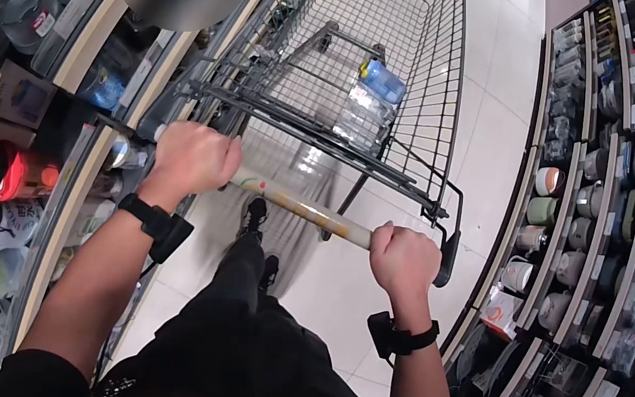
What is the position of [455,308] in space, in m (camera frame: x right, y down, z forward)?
(0.712, 0.556, 1.506)

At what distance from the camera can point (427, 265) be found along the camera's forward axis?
44.2cm

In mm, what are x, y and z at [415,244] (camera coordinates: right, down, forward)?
(136, 65, 441)

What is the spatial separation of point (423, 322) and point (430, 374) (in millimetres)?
75

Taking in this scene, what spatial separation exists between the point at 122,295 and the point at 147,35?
476 mm

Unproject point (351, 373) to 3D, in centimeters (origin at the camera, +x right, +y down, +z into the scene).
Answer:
(20.3, 85.7, 146.4)

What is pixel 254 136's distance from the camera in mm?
1467

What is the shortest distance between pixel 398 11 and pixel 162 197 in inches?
38.94

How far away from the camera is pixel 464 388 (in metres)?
1.312

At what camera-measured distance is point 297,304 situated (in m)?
1.420

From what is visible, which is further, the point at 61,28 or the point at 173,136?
the point at 173,136

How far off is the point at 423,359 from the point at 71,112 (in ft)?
2.227

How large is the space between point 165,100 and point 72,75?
0.535ft

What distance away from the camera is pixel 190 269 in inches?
59.74

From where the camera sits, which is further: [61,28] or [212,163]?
[212,163]

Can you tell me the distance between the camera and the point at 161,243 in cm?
39.4

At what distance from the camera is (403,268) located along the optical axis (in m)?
0.430

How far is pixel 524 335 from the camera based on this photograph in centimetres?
112.2

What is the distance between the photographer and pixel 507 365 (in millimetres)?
1092

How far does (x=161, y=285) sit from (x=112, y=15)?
4.846 feet
